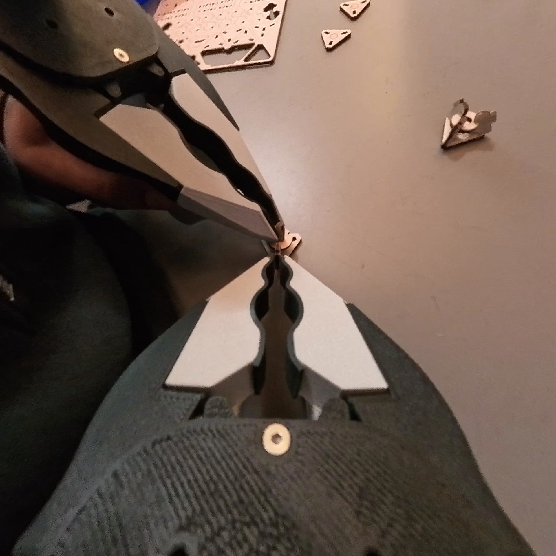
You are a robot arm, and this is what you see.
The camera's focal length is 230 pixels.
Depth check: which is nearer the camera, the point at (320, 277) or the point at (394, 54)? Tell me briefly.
Closer: the point at (320, 277)
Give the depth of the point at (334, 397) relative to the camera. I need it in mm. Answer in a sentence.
It's about 65 millimeters away.
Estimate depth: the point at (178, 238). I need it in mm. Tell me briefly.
About 190 millimeters.
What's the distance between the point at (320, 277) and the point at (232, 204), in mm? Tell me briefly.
~73 millimeters
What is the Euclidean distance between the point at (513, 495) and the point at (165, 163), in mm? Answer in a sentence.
I'd say 224 millimeters.
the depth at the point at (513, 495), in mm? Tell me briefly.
107 millimeters, roughly.
